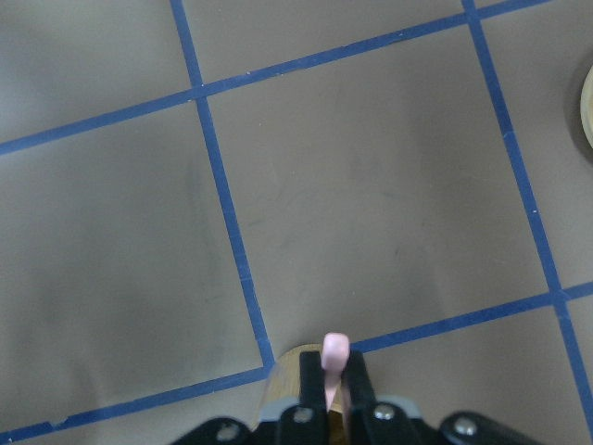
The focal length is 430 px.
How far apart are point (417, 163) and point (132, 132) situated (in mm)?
239

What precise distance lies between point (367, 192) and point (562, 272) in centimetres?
16.7

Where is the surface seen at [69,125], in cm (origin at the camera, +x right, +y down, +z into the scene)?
(-19.5, -8.3, 36.6)

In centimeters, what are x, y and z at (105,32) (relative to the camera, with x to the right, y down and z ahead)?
(-16.6, -16.3, 36.9)

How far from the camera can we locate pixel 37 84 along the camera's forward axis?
0.37 meters

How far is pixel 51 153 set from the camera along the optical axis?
36.6cm

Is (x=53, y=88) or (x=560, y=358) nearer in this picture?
(x=560, y=358)

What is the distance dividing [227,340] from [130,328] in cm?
8.2

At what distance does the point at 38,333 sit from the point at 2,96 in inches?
8.10

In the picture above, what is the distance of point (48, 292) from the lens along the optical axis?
360mm

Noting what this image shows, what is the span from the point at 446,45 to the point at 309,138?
0.444 feet

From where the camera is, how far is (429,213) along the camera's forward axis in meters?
0.35

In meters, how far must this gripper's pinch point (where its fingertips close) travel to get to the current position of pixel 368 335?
0.19

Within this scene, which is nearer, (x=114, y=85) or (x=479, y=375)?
(x=479, y=375)

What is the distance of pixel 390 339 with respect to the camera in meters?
0.35

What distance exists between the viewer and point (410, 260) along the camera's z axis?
34.8cm

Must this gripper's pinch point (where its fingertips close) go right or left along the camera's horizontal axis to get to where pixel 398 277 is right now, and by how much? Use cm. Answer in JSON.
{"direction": "right", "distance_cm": 6.9}

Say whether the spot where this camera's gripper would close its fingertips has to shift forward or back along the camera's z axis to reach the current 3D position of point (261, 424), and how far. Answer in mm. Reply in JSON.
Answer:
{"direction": "back", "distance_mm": 40}

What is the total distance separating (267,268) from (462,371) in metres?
0.18

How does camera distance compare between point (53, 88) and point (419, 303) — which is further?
point (53, 88)

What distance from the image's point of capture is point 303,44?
0.36 meters

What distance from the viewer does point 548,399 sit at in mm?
338

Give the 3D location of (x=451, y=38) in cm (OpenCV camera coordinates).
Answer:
(12.6, -15.2, 35.5)

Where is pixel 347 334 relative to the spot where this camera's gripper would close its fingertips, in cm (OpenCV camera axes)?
(2.8, 3.2, 18.7)

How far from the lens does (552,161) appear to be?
34.6 cm
